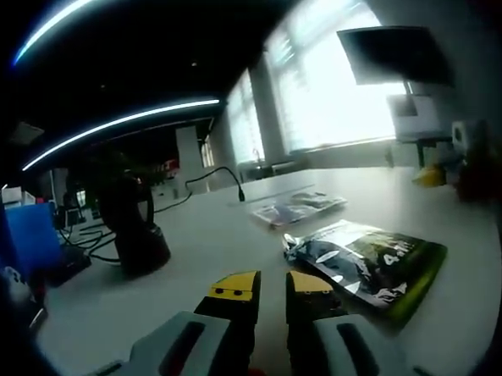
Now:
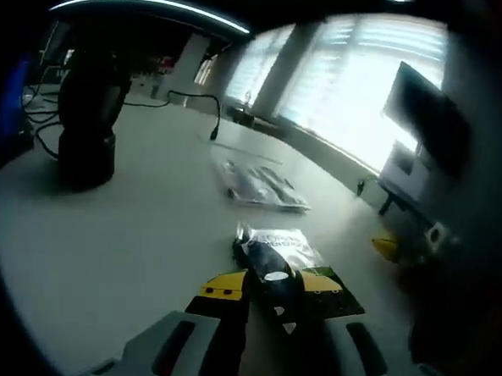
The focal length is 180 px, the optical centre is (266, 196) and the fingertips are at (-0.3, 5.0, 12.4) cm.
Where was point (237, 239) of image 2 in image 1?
[286, 249]
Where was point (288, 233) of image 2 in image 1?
[332, 225]
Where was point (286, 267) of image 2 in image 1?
[335, 246]
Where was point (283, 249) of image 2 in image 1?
[329, 237]
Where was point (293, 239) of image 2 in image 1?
[337, 227]
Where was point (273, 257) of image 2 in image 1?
[320, 246]
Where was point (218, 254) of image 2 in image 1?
[274, 266]
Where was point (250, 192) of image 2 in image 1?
[288, 216]
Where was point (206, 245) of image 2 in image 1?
[262, 264]
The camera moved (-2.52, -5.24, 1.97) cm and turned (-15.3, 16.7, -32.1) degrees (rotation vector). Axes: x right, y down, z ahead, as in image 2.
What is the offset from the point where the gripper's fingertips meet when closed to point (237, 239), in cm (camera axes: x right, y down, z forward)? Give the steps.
Same point in image 1: (286, 249)
Lens distortion: small
Without the rotation = (286, 249) rotated by (15.3, -16.7, 32.1) degrees = (218, 190)
Disparity in y = 190 - 239 = -49 px
Pixels from centre = 190 - 196 = -6 px
Depth = (focal length × move down - pixels from centre × move ahead) / disparity = (180 × (-5.24) - (-6) × 1.97) / (-49) = (-943.2 - (-11.82)) / (-49) = -931.38 / (-49) = 19.0 cm
Right of the camera ≈ -3.2 cm
Down from the camera ≈ 4.6 cm
From the fingertips = (right, down, depth) - fingertips = (-3.2, 4.6, 19.0) - (-0.3, 5.0, 12.4) = (-2.9, -0.4, 6.6) cm
Between the fingers? no
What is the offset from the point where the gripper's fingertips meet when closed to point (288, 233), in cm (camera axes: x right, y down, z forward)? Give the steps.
Same point in image 1: (332, 225)
Lens distortion: small
Without the rotation = (332, 225) rotated by (15.3, -16.7, 32.1) degrees = (268, 193)
Disparity in y = 193 - 233 = -40 px
Pixels from centre = 193 - 196 = -3 px
Depth = (focal length × move down - pixels from centre × move ahead) / disparity = (180 × (-5.24) - (-3) × 1.97) / (-40) = (-943.2 - (-5.91)) / (-40) = -937.29 / (-40) = 23.4 cm
Right of the camera = (x - centre x) × depth / focal length = (288 - 266) × 23.4 / 180 = 2.9 cm
Down from the camera = (y - centre y) × depth / focal length = (233 - 196) × 23.4 / 180 = 4.8 cm
From the fingertips = (right, down, depth) - fingertips = (2.9, 4.8, 23.4) - (-0.3, 5.0, 12.4) = (3.2, -0.2, 11.0) cm
Between the fingers? no
